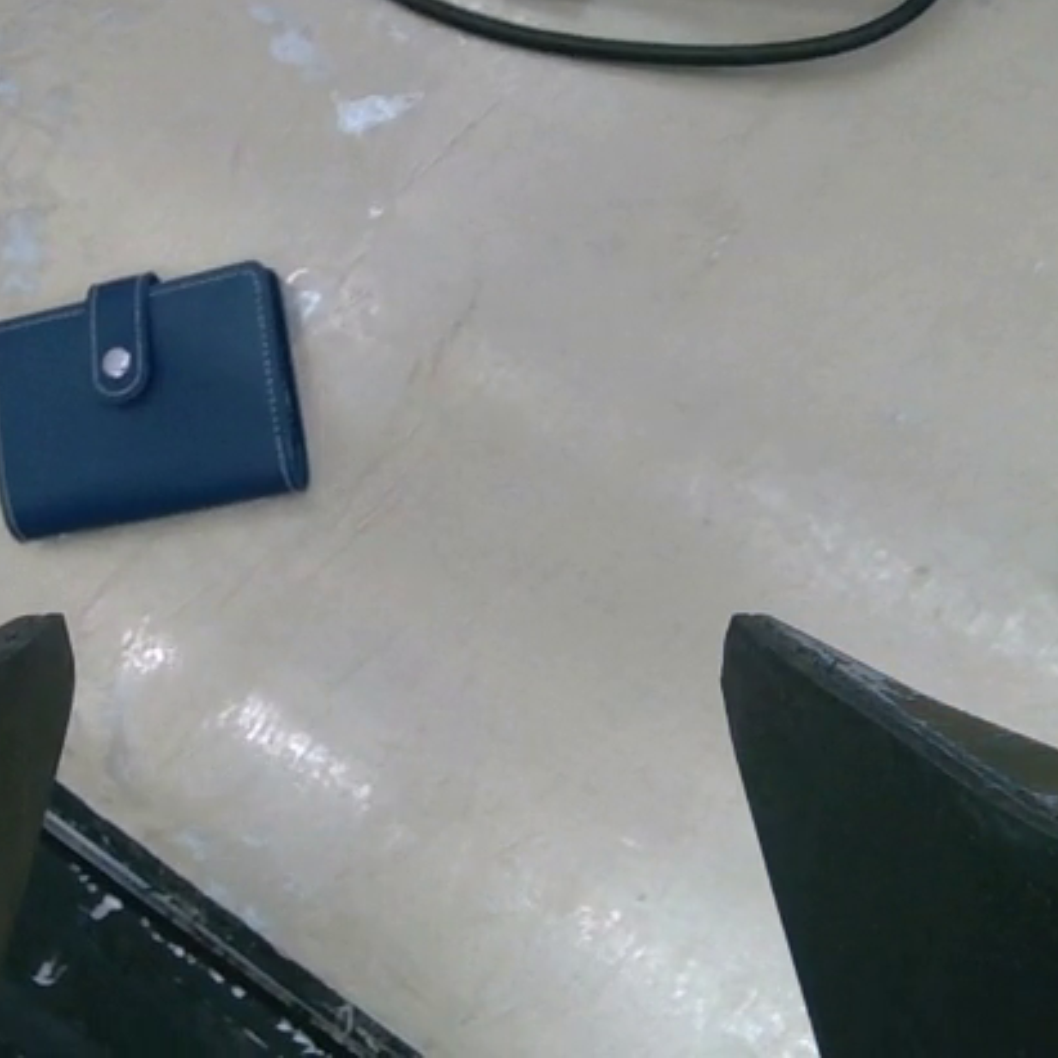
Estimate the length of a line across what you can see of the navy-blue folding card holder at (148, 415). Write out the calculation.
Physical span ≈ 7.9 cm
Edge pixels: (120, 279), (161, 515)
Span in the image = √((161 - 120)² + (515 - 279)²) = 240 px
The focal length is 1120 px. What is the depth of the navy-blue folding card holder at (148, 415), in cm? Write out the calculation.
Distance from the camera = focal length · physical span / span in the image = 1120 · 7.9 / 240 = 36.9 cm
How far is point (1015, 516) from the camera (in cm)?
31.4
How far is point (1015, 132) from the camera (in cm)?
32.2
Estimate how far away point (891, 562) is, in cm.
32.1
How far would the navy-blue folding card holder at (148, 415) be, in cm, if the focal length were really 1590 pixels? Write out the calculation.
Distance from the camera = focal length · physical span / span in the image = 1590 · 7.9 / 240 = 52.3 cm
